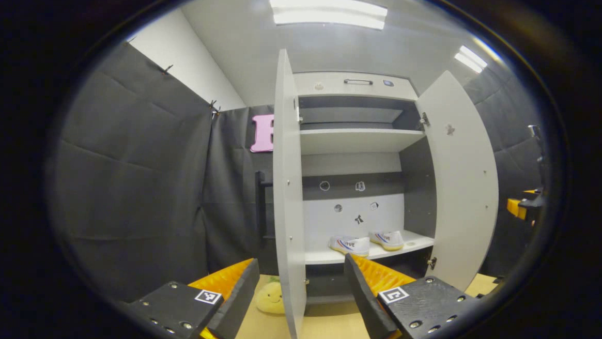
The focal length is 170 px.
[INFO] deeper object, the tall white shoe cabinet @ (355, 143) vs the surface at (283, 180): The tall white shoe cabinet @ (355, 143).
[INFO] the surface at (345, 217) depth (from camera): 76 centimetres.
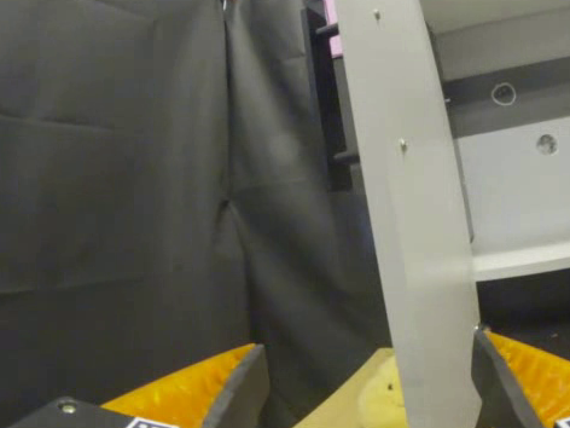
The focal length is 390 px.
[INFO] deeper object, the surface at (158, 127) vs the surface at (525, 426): The surface at (158, 127).
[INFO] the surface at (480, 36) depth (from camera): 52 centimetres.
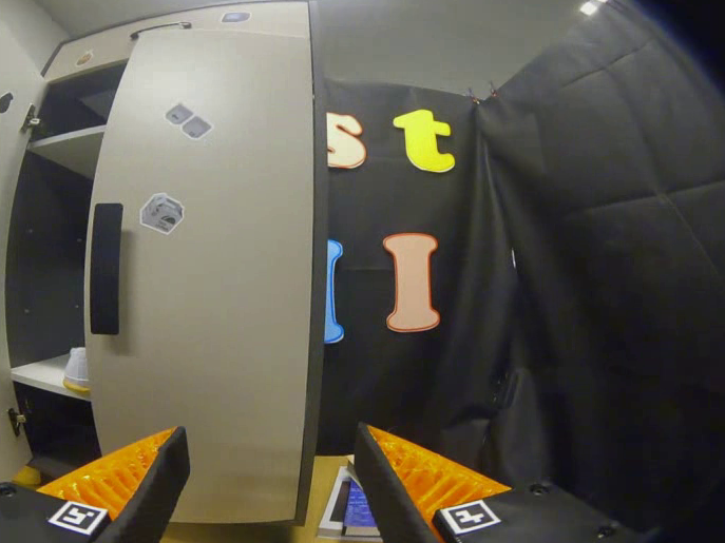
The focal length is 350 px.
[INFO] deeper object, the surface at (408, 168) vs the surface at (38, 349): The surface at (408, 168).
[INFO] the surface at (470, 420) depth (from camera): 98 centimetres.
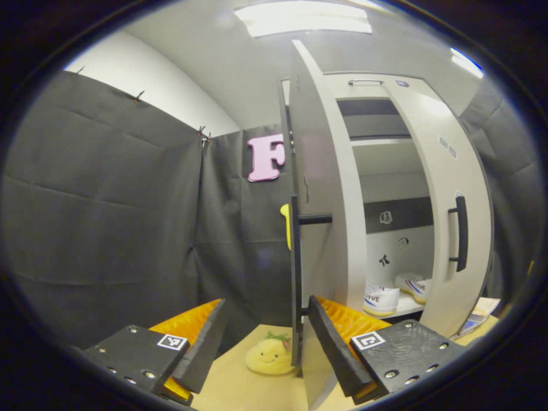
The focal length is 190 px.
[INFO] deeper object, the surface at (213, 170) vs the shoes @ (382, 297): The surface at (213, 170).
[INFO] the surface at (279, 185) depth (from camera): 107 centimetres.
